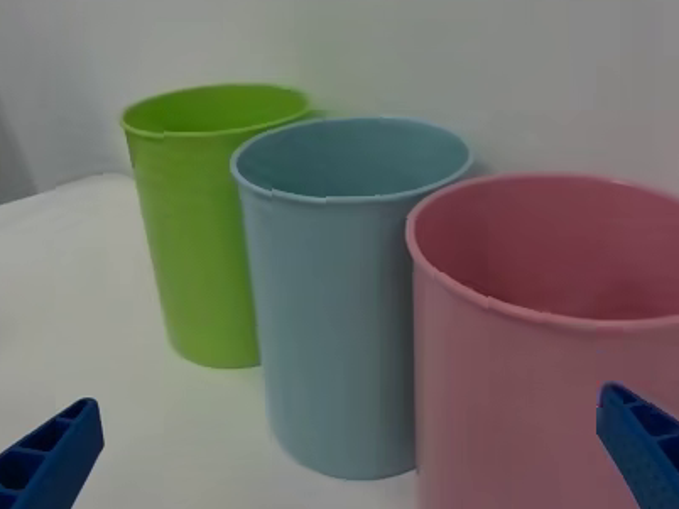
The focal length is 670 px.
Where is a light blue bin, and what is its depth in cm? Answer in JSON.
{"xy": [331, 273], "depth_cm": 40.1}
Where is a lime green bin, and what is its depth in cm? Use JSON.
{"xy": [179, 156], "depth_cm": 50.8}
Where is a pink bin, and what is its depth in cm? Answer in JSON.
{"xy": [517, 313], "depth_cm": 26.6}
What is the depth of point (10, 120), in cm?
148.6
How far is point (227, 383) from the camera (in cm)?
58.4
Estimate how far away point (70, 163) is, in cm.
125.7
